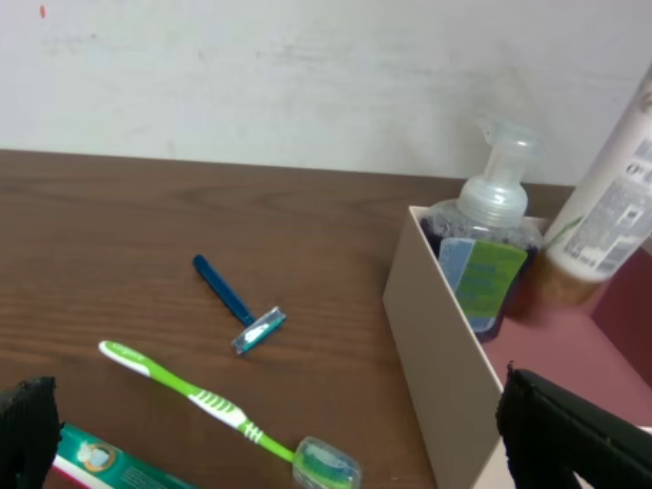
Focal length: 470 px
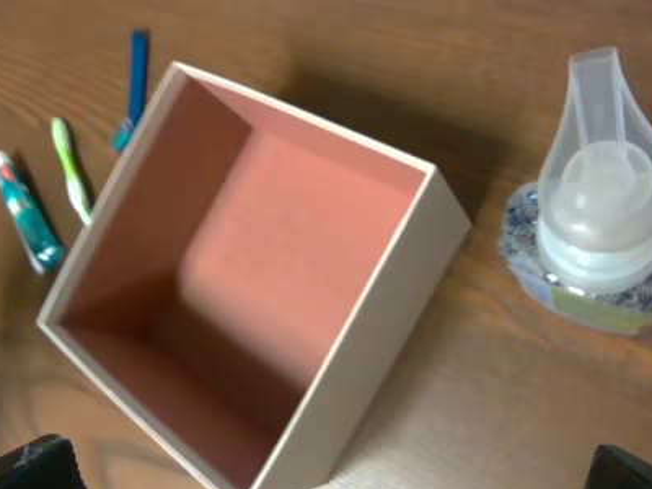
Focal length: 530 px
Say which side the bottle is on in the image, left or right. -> Right.
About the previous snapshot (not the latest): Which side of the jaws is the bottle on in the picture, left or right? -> Right.
